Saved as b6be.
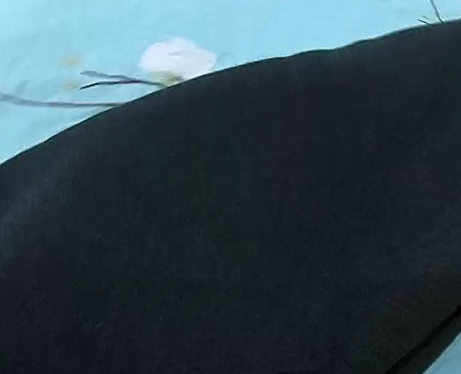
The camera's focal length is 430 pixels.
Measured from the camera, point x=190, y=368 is 11.1 cm away.
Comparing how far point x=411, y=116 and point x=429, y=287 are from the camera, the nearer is point x=429, y=287.
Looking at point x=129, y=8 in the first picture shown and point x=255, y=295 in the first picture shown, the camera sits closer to point x=255, y=295 in the first picture shown.
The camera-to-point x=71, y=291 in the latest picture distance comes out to 11.6 cm.
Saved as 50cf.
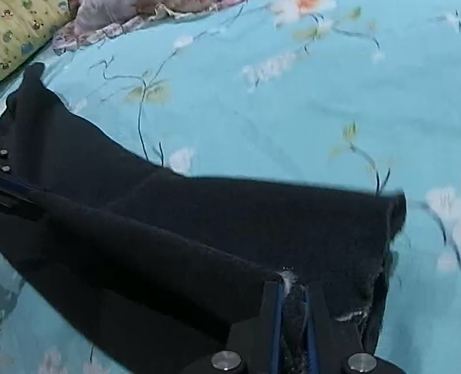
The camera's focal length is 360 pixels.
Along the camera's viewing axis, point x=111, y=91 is 46.2 cm out.
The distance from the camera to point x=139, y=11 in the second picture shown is 59.0 cm.
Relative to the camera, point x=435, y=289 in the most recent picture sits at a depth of 14.7 cm.
